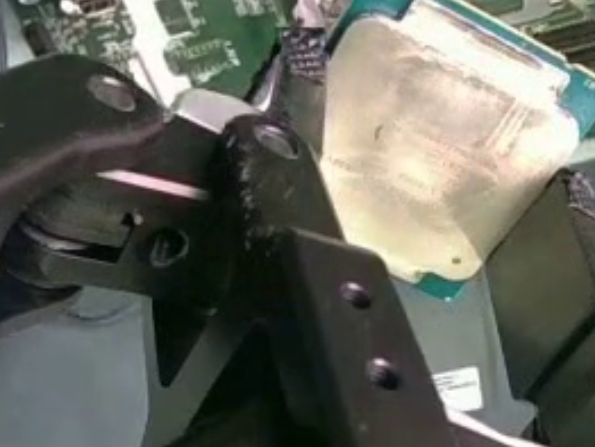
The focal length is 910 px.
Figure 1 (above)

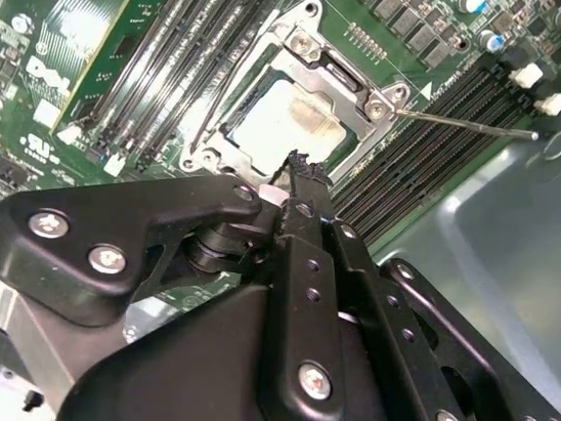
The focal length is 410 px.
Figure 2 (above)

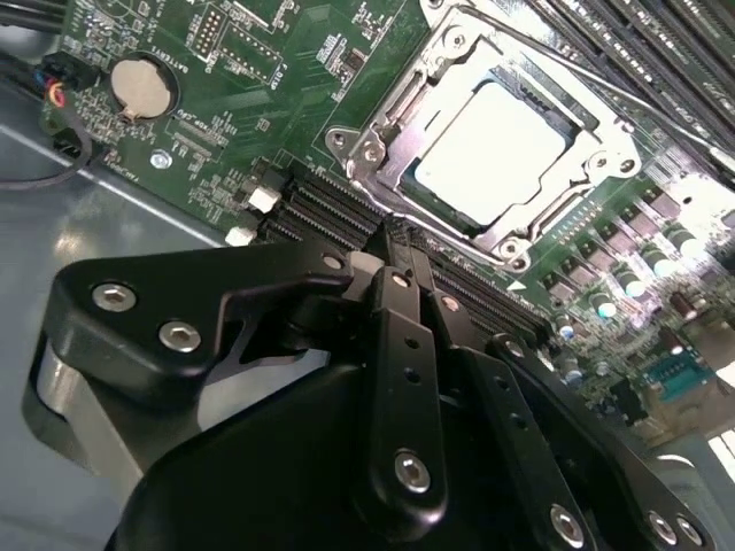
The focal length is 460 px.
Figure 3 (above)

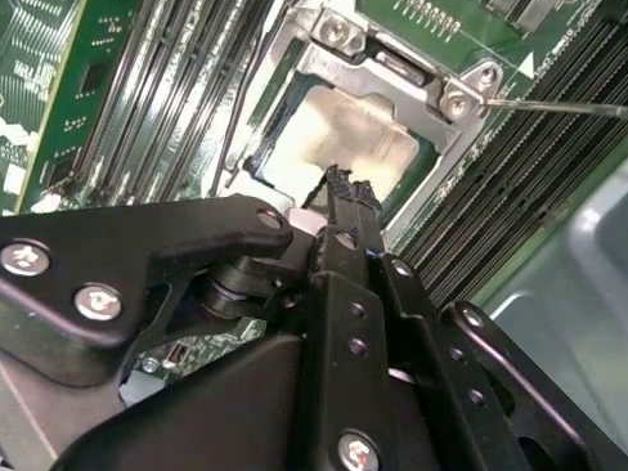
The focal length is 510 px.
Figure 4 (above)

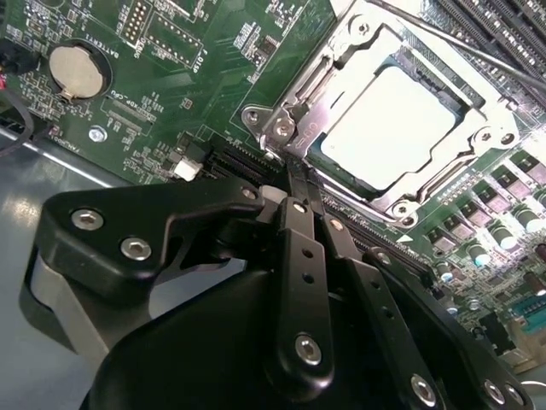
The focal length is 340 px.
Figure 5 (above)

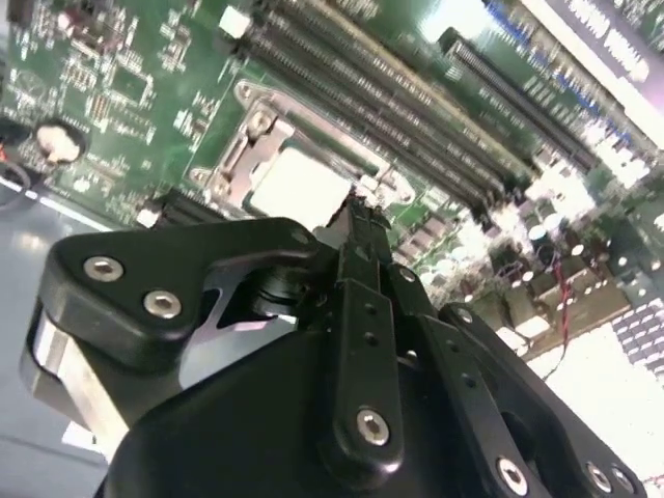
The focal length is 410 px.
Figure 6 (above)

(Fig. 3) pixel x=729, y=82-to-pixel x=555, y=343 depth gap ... 6 cm.
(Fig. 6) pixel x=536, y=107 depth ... 17 cm.
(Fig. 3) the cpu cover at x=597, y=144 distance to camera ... 16 cm.
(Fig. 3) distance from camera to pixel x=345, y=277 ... 11 cm.
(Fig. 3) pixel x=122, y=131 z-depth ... 17 cm.
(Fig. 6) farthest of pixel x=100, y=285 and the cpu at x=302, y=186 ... The cpu at x=302, y=186.
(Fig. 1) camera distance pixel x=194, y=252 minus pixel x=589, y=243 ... -2 cm.
